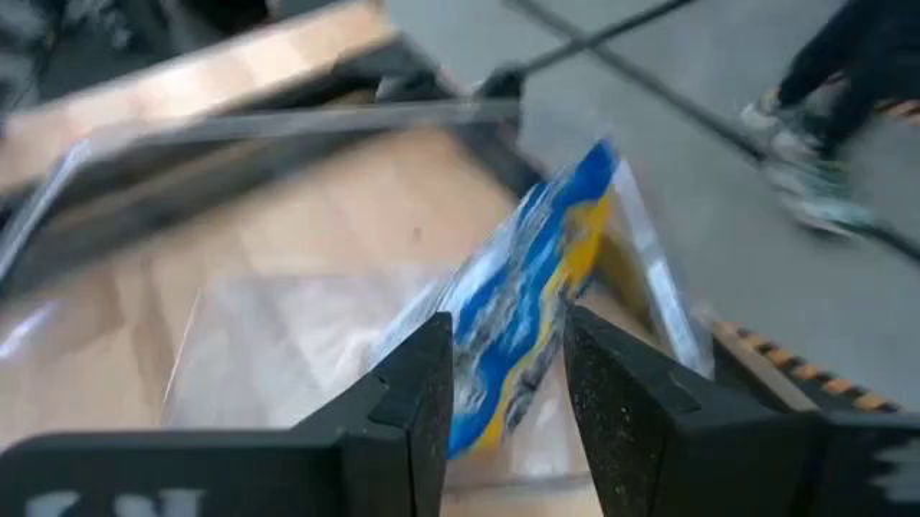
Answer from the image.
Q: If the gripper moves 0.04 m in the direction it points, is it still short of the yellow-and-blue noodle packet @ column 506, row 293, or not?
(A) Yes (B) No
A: (A)
